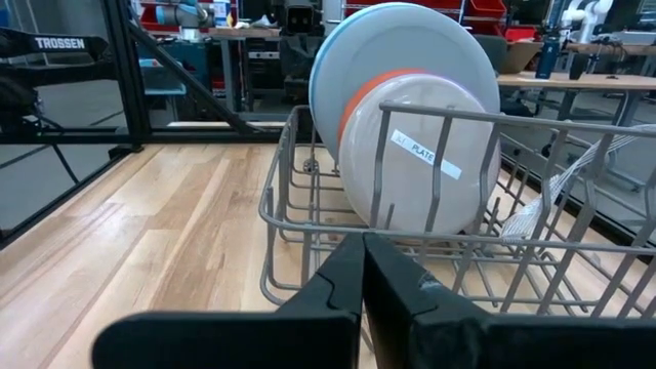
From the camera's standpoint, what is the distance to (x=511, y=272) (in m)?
0.362

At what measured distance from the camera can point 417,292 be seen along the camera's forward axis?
0.065 m

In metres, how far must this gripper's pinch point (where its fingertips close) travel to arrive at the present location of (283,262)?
0.272

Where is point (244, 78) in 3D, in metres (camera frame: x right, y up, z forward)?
(-0.737, 0.922, 2.829)

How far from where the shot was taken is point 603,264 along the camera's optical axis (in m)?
0.379

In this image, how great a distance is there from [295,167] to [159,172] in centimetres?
23.6

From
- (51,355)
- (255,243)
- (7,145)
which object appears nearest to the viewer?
(51,355)

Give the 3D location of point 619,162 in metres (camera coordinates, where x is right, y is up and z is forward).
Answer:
(2.596, 0.212, 2.942)

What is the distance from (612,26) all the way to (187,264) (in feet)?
13.668

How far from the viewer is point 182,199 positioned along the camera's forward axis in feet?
1.605

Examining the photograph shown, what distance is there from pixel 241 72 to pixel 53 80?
226.0cm

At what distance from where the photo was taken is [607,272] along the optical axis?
0.368m

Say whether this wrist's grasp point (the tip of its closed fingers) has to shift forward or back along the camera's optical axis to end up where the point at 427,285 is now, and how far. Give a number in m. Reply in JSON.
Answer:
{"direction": "back", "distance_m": 0.041}

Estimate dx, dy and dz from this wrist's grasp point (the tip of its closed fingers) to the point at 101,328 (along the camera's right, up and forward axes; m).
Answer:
(-0.204, -0.102, 0.169)

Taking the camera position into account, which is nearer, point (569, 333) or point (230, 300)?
point (569, 333)

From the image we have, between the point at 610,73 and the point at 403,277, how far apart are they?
13.030 feet

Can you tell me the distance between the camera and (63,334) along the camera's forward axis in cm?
27.1

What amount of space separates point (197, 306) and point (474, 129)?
286 millimetres

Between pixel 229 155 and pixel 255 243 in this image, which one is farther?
pixel 229 155

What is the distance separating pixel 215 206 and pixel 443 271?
0.315m

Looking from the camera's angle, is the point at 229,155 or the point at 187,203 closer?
the point at 187,203

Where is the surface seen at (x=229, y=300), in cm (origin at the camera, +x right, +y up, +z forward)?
(-9.6, -10.9, 31.2)

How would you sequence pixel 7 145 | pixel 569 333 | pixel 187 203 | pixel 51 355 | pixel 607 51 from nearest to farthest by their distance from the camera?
pixel 569 333 < pixel 51 355 < pixel 187 203 < pixel 7 145 < pixel 607 51

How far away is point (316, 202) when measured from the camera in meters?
0.492

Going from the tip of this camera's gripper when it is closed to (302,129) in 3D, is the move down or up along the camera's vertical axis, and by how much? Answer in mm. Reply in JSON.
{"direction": "up", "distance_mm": 139}

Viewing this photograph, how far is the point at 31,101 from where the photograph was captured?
25.80 inches

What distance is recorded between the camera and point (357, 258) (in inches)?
3.23
